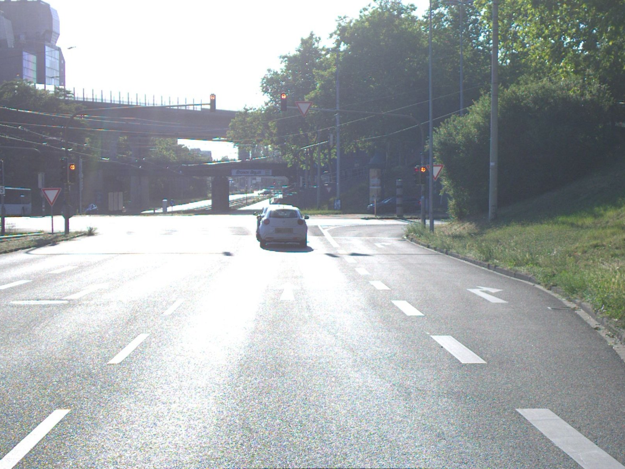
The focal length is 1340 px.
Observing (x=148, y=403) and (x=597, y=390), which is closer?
(x=148, y=403)

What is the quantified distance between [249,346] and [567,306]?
777 cm

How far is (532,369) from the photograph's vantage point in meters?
12.5

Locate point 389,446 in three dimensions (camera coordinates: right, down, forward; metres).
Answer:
(0.49, 1.33, 8.50)

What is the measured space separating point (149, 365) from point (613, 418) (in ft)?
16.1

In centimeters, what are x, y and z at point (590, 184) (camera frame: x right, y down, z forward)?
(1179, -210, 5668)

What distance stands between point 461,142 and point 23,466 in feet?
189

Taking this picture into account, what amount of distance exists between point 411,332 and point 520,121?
4622 centimetres

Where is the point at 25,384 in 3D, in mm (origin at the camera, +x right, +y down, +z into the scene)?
(-2421, 1260, 11325)

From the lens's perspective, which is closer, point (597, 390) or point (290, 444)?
point (290, 444)

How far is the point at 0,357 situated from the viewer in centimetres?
1345

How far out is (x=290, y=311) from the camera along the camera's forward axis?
1907 cm

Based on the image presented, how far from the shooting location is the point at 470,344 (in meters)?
14.7

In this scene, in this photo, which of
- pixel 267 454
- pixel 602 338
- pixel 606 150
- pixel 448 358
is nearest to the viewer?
pixel 267 454

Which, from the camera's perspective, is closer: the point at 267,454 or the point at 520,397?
the point at 267,454

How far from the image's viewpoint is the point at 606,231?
132 feet

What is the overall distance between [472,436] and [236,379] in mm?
3358

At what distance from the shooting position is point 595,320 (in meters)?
18.3

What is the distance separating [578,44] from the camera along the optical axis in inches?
1700

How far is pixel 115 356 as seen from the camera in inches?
535

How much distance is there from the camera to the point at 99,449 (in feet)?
27.5

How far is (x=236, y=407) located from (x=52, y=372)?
108 inches

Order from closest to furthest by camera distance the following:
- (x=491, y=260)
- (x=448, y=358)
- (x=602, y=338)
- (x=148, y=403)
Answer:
(x=148, y=403) < (x=448, y=358) < (x=602, y=338) < (x=491, y=260)
